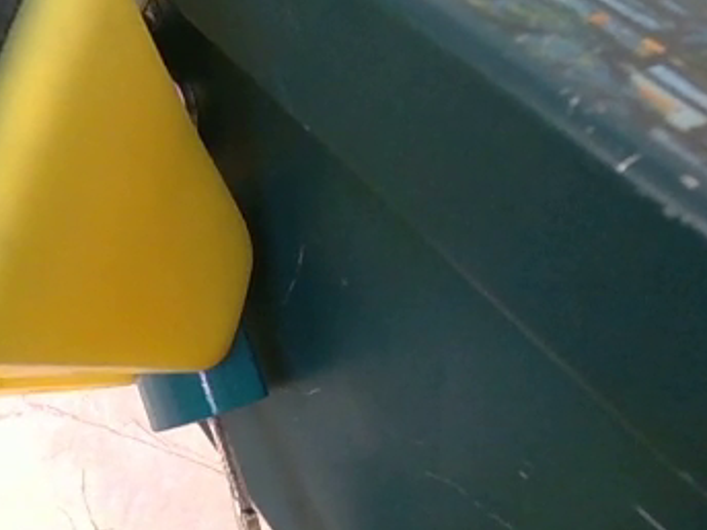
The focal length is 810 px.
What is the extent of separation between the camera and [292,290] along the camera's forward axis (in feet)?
0.275

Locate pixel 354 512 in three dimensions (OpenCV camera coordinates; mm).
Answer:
(0, 28, 88)

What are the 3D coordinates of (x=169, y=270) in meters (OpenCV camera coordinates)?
(-0.016, 0.000, 0.070)

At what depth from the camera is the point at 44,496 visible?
183mm

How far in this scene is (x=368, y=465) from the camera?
0.083 meters

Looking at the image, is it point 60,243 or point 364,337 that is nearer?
point 60,243

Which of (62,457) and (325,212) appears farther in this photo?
(62,457)

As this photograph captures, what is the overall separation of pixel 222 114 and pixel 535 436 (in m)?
0.045

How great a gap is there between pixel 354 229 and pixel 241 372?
0.082ft

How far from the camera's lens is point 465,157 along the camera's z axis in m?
0.057

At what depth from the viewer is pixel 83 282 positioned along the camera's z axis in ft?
0.194

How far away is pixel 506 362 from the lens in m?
0.064

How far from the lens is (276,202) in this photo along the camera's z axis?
0.267ft

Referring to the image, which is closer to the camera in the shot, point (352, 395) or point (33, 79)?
point (33, 79)

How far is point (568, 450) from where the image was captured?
0.203 feet

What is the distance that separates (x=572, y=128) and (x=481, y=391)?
25 millimetres

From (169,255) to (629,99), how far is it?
0.126 ft

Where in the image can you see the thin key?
(255, 524)
